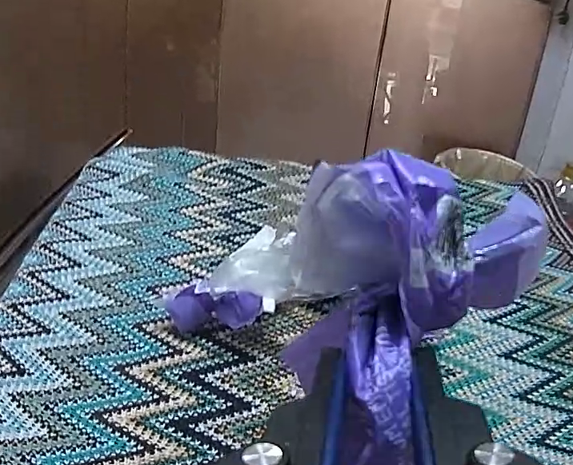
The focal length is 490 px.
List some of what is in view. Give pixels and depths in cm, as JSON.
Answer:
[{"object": "crumpled purple plastic bag", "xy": [386, 335], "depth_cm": 11.3}]

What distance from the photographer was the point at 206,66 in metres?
1.246

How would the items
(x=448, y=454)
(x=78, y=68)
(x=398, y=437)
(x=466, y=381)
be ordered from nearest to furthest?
(x=448, y=454), (x=398, y=437), (x=466, y=381), (x=78, y=68)

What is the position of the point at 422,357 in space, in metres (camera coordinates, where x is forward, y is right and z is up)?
(0.108, 0.031, -0.029)

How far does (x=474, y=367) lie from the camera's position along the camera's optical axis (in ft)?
1.131

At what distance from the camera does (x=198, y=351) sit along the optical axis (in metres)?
0.348

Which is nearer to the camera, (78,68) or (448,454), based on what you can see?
(448,454)

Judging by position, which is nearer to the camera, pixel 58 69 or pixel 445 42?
pixel 58 69

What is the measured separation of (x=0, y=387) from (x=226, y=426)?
0.551ft

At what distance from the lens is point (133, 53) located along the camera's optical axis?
2.577 feet

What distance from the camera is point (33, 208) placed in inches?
22.36

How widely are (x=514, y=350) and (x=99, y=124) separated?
658 mm

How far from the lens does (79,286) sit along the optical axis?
396 mm

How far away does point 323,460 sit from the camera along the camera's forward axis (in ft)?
0.264

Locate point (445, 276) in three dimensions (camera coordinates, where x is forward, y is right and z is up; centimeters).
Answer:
(10.9, 3.7, -1.0)

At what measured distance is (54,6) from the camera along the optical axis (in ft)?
1.688

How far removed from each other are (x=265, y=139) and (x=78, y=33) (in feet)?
2.952

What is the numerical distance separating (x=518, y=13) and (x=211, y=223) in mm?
1117
